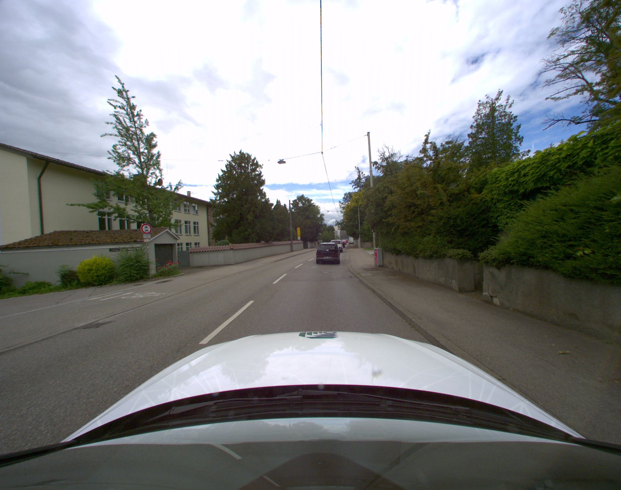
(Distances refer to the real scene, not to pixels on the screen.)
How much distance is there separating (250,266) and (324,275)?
375 inches

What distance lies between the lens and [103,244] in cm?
1313

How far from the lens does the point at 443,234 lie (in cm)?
709

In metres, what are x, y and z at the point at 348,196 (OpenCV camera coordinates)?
(8.02, -10.87, 54.53)

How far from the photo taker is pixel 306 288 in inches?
332

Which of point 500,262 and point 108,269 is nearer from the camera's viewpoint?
point 500,262

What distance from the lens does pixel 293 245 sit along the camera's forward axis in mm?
41947

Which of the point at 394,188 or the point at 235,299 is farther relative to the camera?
the point at 394,188

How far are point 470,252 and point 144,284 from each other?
47.5ft

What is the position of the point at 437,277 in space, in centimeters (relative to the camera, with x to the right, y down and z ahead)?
(387, 107, 736)

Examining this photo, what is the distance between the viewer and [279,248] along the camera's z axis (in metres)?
35.4

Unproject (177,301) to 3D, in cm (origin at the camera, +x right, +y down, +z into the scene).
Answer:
(-441, 183, 747)

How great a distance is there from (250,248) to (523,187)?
22.3m

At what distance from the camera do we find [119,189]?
19.7m

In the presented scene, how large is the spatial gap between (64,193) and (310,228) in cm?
5051

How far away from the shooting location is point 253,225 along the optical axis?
28797 millimetres

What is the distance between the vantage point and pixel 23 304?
8438mm

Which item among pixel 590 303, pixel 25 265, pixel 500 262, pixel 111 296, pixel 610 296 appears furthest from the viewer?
pixel 25 265

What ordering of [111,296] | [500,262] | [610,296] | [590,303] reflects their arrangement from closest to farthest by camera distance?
[610,296]
[590,303]
[500,262]
[111,296]

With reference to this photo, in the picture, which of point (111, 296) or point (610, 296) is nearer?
point (610, 296)

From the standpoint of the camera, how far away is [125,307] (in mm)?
6997

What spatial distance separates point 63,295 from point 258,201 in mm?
19480

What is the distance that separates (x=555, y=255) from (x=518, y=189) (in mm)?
3125
